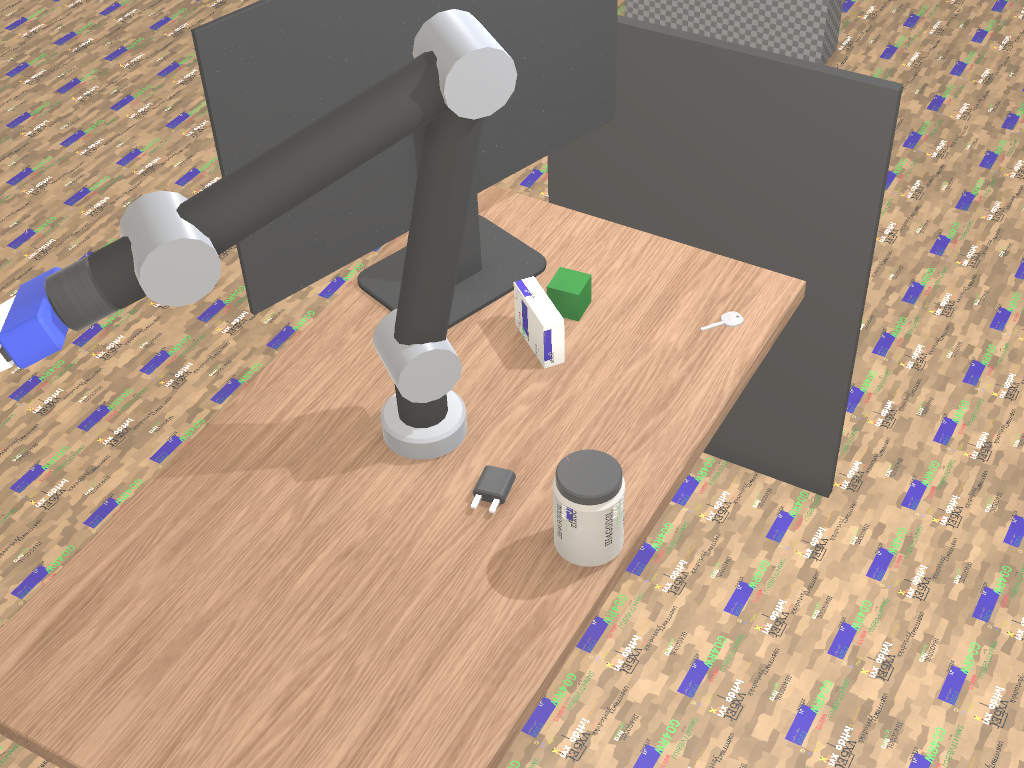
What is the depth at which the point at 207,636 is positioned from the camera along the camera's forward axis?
149.4 centimetres

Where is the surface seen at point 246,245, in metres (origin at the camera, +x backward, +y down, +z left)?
(-1.639, -0.160, 0.307)

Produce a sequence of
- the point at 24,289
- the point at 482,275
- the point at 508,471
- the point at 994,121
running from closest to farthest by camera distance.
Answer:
the point at 24,289 < the point at 508,471 < the point at 482,275 < the point at 994,121

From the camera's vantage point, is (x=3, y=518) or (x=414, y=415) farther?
(x=3, y=518)

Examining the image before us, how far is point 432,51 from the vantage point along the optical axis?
1380 mm

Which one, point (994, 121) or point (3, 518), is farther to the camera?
point (994, 121)

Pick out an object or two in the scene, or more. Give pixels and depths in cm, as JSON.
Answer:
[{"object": "plug", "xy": [493, 486], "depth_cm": 161.3}, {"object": "jar", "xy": [588, 508], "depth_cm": 147.7}]

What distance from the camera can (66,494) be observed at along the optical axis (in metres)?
2.612

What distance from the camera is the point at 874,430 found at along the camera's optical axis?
2.659 m

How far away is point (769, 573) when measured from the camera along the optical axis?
2419 millimetres

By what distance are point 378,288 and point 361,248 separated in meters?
0.129

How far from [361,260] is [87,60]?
1203 mm

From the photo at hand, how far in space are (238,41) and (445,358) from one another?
40.6cm

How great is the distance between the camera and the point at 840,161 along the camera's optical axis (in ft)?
6.847

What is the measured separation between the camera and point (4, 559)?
250.3 centimetres

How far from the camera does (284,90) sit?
156.3 cm

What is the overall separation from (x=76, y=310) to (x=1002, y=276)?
2192 millimetres

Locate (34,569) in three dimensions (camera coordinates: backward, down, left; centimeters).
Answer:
(-248.3, 32.5, 83.8)
